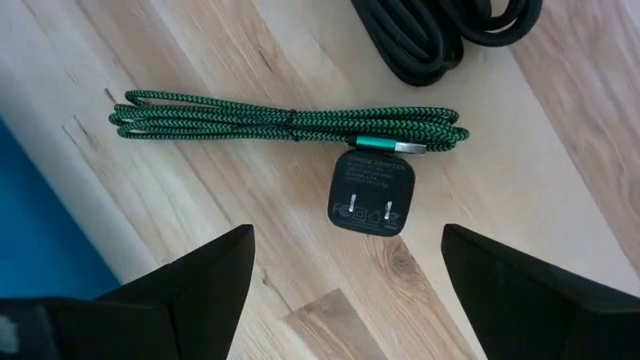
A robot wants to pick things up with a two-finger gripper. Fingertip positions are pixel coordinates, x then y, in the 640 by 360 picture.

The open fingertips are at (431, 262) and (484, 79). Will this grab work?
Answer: No

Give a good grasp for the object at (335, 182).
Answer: [[282, 159], [285, 86]]

